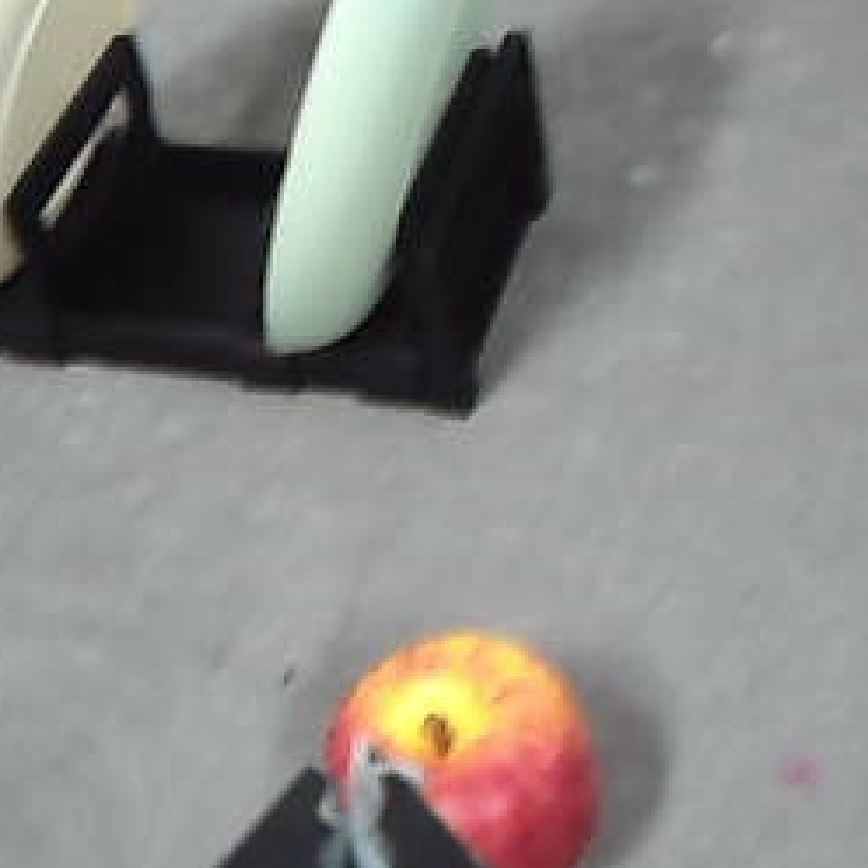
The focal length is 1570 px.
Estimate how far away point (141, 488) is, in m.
0.566
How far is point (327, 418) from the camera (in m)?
0.569
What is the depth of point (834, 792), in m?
0.443
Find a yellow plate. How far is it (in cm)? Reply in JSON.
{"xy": [8, 40], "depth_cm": 50.1}
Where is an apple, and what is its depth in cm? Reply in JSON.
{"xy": [470, 754], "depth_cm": 40.2}
